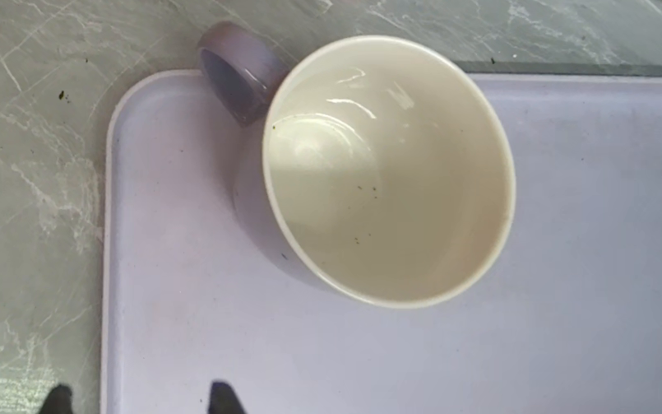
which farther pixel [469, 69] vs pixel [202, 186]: pixel [469, 69]
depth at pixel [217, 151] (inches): 11
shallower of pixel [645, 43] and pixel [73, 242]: pixel [73, 242]
